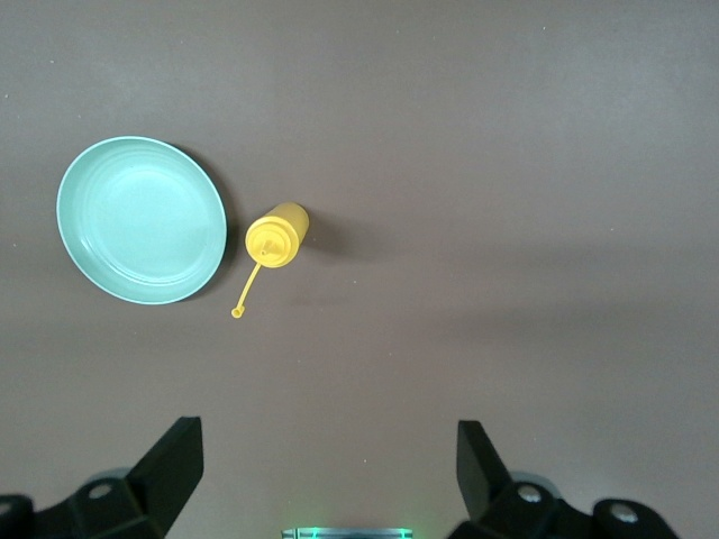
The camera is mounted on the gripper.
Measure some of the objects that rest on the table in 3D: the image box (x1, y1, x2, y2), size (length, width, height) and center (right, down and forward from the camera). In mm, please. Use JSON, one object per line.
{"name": "yellow squeeze bottle", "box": [231, 202, 309, 319], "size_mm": [92, 45, 154], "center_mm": [-91, -26, 458]}
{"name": "turquoise plate", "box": [56, 137, 227, 304], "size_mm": [193, 192, 23], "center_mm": [-257, -56, 522]}

